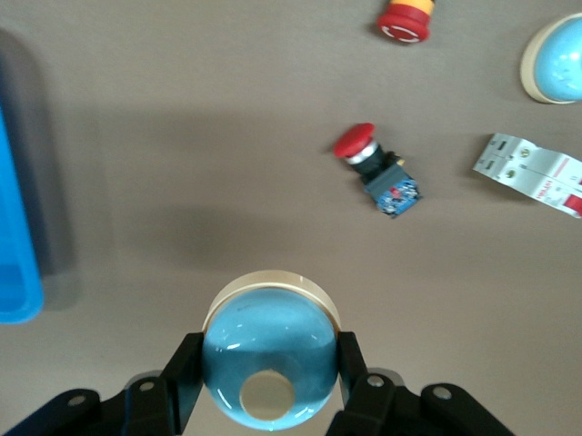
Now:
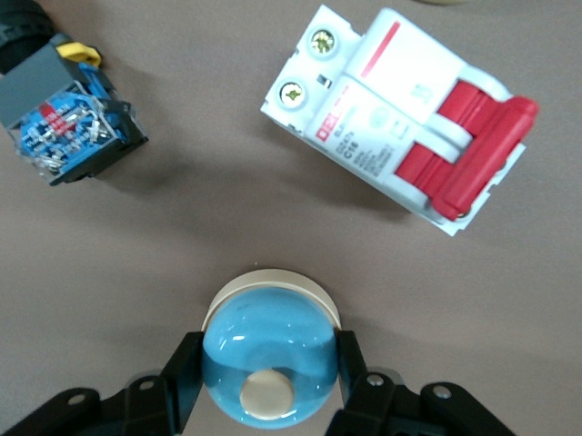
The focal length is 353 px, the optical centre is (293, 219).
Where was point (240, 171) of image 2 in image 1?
[455, 193]
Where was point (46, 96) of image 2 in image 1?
[393, 183]
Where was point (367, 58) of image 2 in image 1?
[556, 170]
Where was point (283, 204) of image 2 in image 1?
[476, 205]
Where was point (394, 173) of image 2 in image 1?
[563, 205]
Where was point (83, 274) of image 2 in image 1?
[376, 253]
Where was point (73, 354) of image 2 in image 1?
[369, 291]
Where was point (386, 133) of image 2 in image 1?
[561, 192]
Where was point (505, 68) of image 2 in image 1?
out of view
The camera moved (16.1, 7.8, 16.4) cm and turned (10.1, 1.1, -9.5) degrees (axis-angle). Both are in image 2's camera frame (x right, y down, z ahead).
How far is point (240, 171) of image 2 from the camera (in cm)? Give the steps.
Same point in image 1: (455, 193)
Lens distortion: small
Corrected for the turn = (455, 193) rotated by (-10.1, -1.1, 9.5) degrees = (445, 282)
Parallax in x = 445 − 240 = 205 px
Pixels from centre = 445 − 293 = 152 px
Depth = (focal length × move right − pixels from centre × move ahead) ÷ parallax = (353 × 16.1 − 152 × 16.4) ÷ 205 = (5683.3 − 2492.8) ÷ 205 = 3190.5 ÷ 205 = 15.6 cm
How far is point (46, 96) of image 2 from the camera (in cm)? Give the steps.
Same point in image 1: (393, 183)
Lens distortion: small
Corrected for the turn = (393, 183) rotated by (-10.1, -1.1, 9.5) degrees = (385, 262)
Parallax in x = 385 − 46 = 339 px
Pixels from centre = 385 − 293 = 92 px
Depth = (focal length × move right − pixels from centre × move ahead) ÷ parallax = (353 × 16.1 − 92 × 16.4) ÷ 339 = (5683.3 − 1508.8) ÷ 339 = 4174.5 ÷ 339 = 12.3 cm
